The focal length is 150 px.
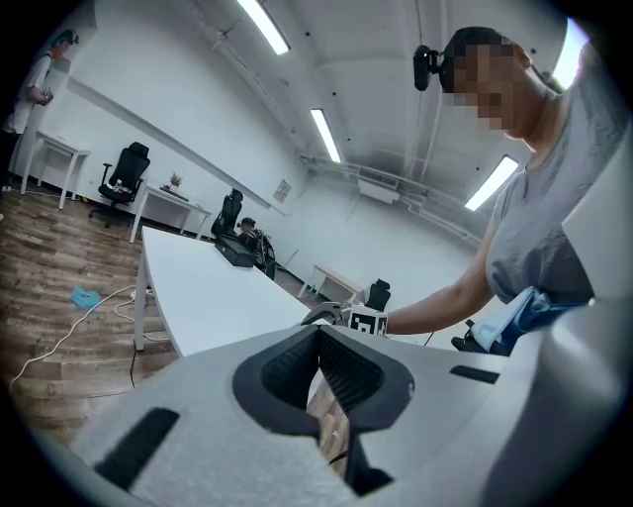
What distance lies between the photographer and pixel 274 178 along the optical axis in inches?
134.96

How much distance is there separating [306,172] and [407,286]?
160.51 inches

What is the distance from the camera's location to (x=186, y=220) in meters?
2.285

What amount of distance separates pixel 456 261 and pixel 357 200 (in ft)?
8.922

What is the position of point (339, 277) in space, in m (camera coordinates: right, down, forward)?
(0.436, 0.510, 2.874)

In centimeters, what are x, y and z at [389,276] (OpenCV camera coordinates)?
(154.6, 54.2, 302.0)

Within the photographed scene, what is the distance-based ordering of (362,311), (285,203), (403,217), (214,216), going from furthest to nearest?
(285,203) → (403,217) → (214,216) → (362,311)

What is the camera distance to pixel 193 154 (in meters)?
1.855

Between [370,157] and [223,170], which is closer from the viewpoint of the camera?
[223,170]

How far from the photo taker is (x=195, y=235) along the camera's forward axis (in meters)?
2.585

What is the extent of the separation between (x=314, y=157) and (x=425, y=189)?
2771 mm

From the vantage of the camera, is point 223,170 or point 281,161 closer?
point 223,170

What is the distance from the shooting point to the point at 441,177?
225.1cm

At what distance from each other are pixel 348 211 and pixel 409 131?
224.4 centimetres

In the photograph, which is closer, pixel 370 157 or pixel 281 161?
pixel 370 157

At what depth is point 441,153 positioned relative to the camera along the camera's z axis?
1.829m

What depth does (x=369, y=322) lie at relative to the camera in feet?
0.845

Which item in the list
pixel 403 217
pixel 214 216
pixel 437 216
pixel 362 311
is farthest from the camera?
pixel 403 217

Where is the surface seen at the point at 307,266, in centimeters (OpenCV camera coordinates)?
(-26.5, 39.2, 382.4)

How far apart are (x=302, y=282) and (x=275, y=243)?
4.794 feet

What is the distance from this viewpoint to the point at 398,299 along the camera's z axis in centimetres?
284.8

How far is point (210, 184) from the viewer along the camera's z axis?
2366mm

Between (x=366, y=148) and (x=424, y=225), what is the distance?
211.8 cm
